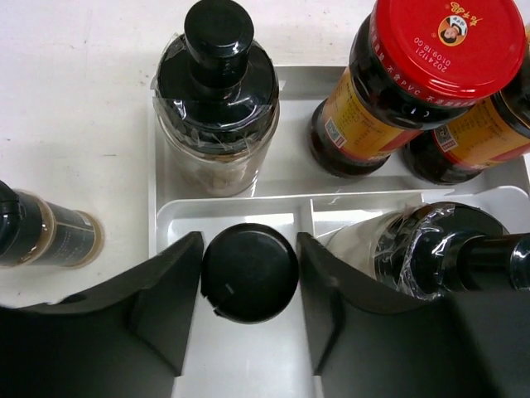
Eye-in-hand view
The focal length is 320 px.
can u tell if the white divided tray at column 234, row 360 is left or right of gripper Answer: Left, judging by the image.
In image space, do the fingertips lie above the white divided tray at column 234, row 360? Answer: Yes.
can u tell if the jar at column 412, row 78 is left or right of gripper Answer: Right, judging by the image.
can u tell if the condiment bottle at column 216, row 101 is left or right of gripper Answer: Left, judging by the image.
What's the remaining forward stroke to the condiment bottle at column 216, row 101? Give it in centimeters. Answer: Around 4.0 cm to go.
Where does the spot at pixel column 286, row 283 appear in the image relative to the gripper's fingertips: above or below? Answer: The spot at pixel column 286, row 283 appears below the gripper's fingertips in the image.
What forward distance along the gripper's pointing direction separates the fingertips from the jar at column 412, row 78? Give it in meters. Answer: Still 0.038 m.
